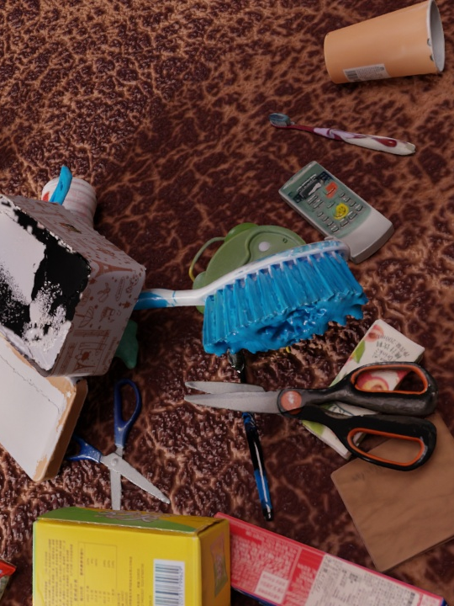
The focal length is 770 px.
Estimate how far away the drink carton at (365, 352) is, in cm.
71.4
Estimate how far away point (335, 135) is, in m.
0.870
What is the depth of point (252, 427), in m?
0.752
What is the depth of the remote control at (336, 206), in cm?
83.1
